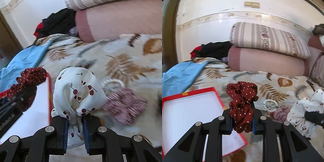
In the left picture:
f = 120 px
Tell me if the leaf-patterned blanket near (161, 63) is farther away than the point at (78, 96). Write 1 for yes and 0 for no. 1
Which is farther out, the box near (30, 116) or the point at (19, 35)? the point at (19, 35)
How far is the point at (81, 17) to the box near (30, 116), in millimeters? 558 millimeters
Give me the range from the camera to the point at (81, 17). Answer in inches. 23.1 inches
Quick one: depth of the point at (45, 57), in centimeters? 61.9 centimeters
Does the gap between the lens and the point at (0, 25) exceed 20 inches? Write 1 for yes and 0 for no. 1
